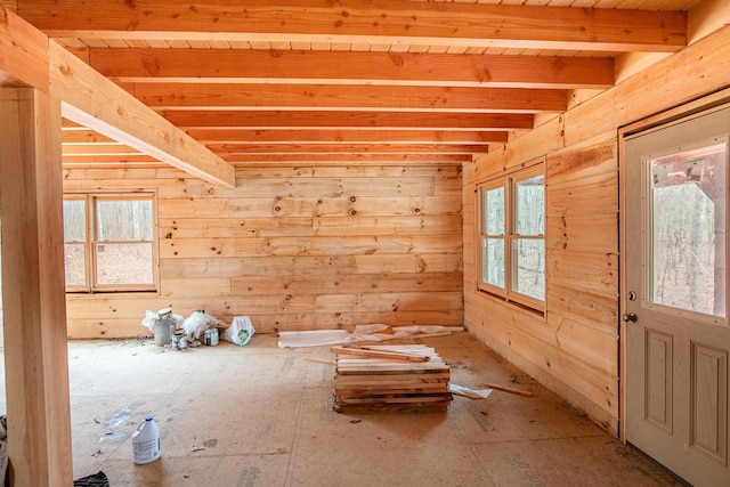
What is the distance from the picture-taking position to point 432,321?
217 inches

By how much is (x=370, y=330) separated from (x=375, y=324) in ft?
0.47

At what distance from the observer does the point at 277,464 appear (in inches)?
93.4

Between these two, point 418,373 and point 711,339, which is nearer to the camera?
point 711,339

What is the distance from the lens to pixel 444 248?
5.51 m

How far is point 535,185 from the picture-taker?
376 cm

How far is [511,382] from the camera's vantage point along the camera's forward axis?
3.61m

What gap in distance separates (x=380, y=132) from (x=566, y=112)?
5.39 ft

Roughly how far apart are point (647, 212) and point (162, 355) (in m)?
4.91

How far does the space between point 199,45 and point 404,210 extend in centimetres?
359

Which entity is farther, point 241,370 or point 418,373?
point 241,370

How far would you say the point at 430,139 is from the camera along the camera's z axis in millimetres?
3936

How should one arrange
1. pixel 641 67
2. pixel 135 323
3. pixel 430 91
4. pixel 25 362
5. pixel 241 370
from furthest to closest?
pixel 135 323
pixel 241 370
pixel 430 91
pixel 641 67
pixel 25 362

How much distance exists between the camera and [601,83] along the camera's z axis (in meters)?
2.54

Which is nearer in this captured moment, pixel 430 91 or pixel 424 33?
pixel 424 33

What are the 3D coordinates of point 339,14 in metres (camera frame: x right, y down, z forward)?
(-0.12, -1.08, 1.82)

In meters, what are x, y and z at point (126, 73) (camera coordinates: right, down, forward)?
(-1.41, -1.00, 2.29)

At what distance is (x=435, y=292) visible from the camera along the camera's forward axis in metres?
5.52

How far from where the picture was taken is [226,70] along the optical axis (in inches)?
90.7

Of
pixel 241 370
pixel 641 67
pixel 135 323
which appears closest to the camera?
pixel 641 67

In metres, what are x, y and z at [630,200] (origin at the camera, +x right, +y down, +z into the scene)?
(1.67, -0.27, 2.45)

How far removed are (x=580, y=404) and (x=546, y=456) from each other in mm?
777

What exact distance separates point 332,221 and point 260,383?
2.44 meters
